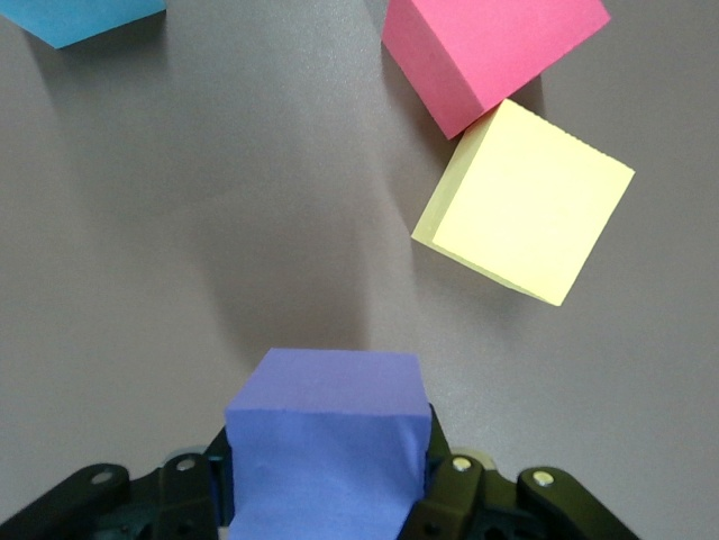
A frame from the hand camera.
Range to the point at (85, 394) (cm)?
About 23.5cm from the camera.
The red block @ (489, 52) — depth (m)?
Roughly 0.166m from the viewpoint.
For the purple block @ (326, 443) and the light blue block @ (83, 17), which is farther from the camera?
The light blue block is the more distant one.
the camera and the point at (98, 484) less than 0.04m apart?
No
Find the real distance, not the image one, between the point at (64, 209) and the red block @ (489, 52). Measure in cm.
approx 21.6cm
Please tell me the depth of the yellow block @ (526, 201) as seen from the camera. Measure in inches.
6.8in.
